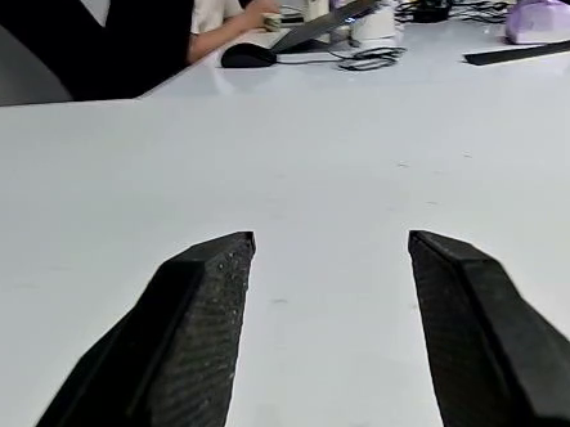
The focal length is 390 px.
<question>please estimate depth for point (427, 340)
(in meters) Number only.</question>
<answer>0.084</answer>
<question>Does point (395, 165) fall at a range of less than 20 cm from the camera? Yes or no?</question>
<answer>no</answer>
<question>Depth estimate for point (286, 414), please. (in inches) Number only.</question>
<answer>5.4</answer>
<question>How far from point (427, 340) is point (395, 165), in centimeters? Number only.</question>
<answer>23.9</answer>
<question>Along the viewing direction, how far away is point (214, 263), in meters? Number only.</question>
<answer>0.077</answer>
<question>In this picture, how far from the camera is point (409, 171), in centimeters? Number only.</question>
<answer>29.2</answer>
